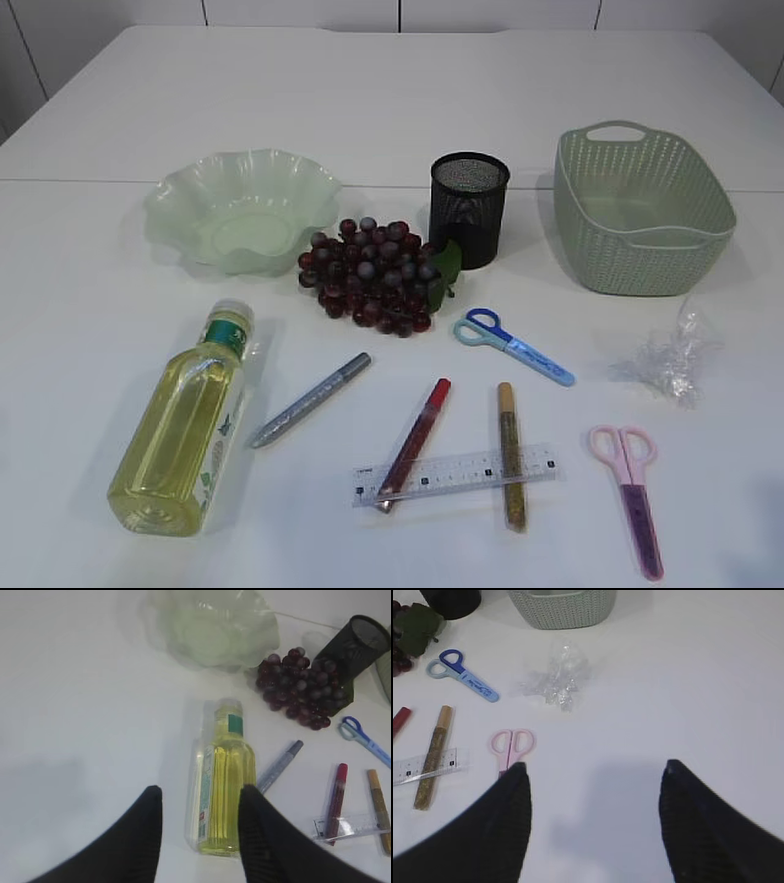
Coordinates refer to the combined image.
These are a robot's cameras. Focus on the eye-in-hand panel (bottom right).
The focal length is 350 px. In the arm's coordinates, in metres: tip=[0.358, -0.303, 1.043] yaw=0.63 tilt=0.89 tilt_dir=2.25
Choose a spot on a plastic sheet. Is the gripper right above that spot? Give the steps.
Plastic sheet: pixel (554, 680)
Spot straight below the gripper: (607, 840)
Offset right in the picture ≈ -0.065 m
Offset up in the picture ≈ 0.205 m
Picture right, in the arm's axes = (cos(yaw), sin(yaw)) = (cos(0.63), sin(0.63)) = (0.808, 0.589)
Picture up, in the arm's axes = (-sin(yaw), cos(yaw)) = (-0.589, 0.808)
Move = offset right * picture right + offset up * picture up = -0.065 * (0.808, 0.589) + 0.205 * (-0.589, 0.808) = (-0.173, 0.127) m
Goal = tip + move = (0.358, -0.303) + (-0.173, 0.127) = (0.185, -0.176) m
Distance to move = sqrt((-0.173)^2 + 0.127^2) = 0.215 m
Lined up (within 0.02 m)? 0.215 >= 0.02, so no
